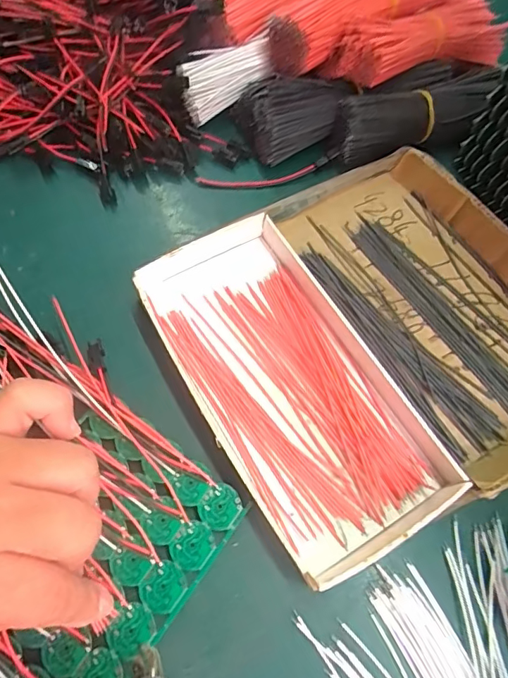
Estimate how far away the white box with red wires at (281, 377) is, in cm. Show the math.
Edges: (197, 238), (396, 547)
Physical size ≈ 20.1 cm
Apparent size = √((396 − 197)² + (547 − 238)²) = 368 px
Focal length ≈ 480 px
Depth = focal length × physical size ÷ apparent size = 480 × 20.1 ÷ 368 = 26.2 cm
